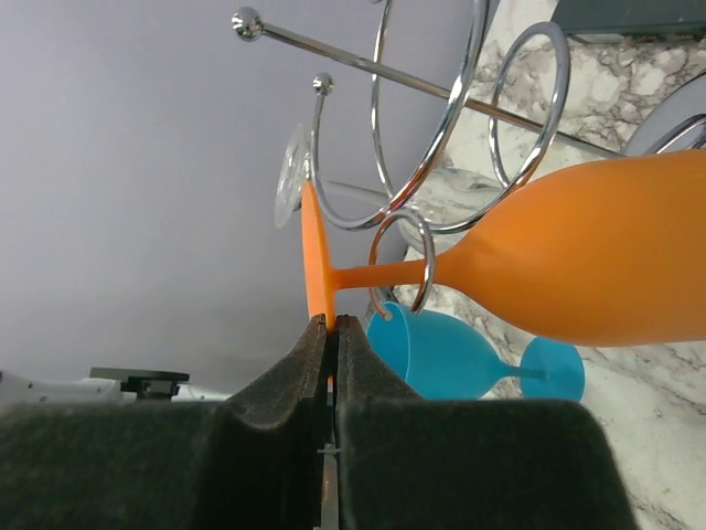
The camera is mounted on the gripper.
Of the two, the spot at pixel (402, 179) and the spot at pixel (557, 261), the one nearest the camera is the spot at pixel (557, 261).
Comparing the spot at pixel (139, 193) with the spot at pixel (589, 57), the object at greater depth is the spot at pixel (139, 193).
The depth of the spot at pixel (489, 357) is 33 centimeters.
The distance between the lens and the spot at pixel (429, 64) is 63 centimeters.
